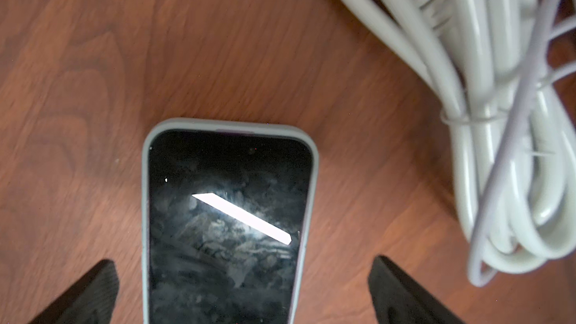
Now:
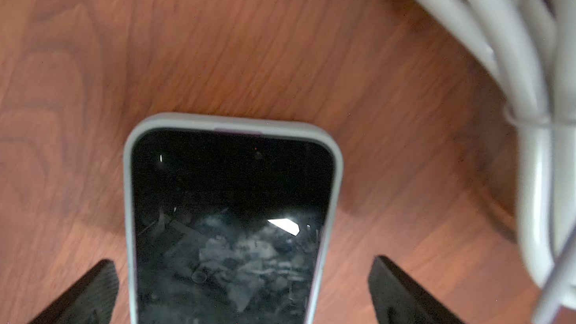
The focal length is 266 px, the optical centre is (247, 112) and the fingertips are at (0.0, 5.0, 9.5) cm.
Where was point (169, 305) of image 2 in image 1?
[176, 283]
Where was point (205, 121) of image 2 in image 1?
[208, 124]
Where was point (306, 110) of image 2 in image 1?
[290, 114]
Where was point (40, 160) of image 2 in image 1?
[68, 159]
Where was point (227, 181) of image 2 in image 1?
[226, 173]
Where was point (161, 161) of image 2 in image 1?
[172, 157]
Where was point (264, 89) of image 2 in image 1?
[255, 97]
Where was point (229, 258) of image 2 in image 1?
[228, 239]
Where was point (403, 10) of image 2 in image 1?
[362, 37]
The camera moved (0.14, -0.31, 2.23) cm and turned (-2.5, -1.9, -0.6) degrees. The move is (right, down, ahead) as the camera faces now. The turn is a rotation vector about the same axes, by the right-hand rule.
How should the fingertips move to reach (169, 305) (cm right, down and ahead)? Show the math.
Match in image 1: (176, 283)
Lens distortion: small
With the camera's turn undone = (176, 283) rotated by (2.5, 1.9, 0.6) degrees = (185, 265)
Shift in y = 265 - 305 = -40 px
Pixels from centre = 265 - 112 = 153 px
Depth = (focal length · move down - pixels from centre · move ahead) / shift = (266 · (-0.31) - 153 · 2.23) / (-40) = (-82.46 - 341.19) / (-40) = -423.65 / (-40) = 10.6 cm
Right of the camera ≈ -3.1 cm
Down from the camera ≈ 7.2 cm
From the fingertips = (right, down, depth) - fingertips = (-3.1, 7.2, 10.6) - (0.0, 5.0, 9.5) = (-3.1, 2.2, 1.1) cm
Between the fingers? no
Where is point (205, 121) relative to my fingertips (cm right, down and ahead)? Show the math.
Match in image 1: (208, 124)
Lens distortion: small
With the camera's turn undone = (208, 124) rotated by (2.5, 1.9, 0.6) degrees = (217, 112)
Shift in x = 217 - 205 = 12 px
Pixels from centre = 217 - 247 = -30 px
Depth = (focal length · move right - pixels from centre · move ahead) / shift = (266 · 0.14 - (-30) · 2.23) / 12 = (37.24 - (-66.9)) / 12 = 104.14 / 12 = 8.7 cm
Right of the camera = (x - centre x) · depth / focal length = (205 - 247) · 8.7 / 266 = -1.4 cm
Down from the camera = (y - centre y) · depth / focal length = (121 - 112) · 8.7 / 266 = 0.3 cm
From the fingertips = (right, down, depth) - fingertips = (-1.4, 0.3, 8.7) - (0.0, 5.0, 9.5) = (-1.4, -4.7, -0.8) cm
Between the fingers? no
